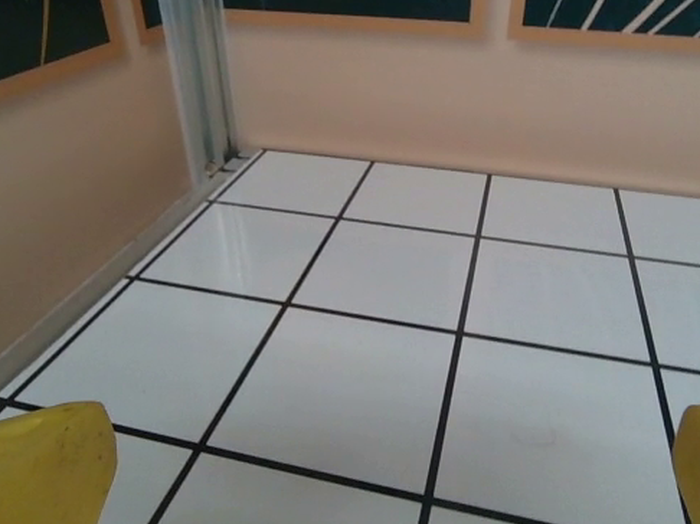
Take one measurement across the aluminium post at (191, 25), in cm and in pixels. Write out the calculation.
True span ≈ 5.2 cm
Edge pixels: (164, 30), (222, 20)
Span in the image = sqrt((222 - 164)^2 + (30 - 20)^2) = 59 px
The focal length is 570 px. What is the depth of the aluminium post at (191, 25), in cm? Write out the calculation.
Distance = focal length * true span / span in the image = 570 * 5.2 / 59 = 50.2 cm
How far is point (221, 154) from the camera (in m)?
0.547
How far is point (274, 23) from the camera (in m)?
0.496
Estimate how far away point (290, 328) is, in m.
0.309
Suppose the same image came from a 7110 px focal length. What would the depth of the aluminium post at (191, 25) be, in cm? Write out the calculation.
Distance = focal length * true span / span in the image = 7110 * 5.2 / 59 = 626.6 cm
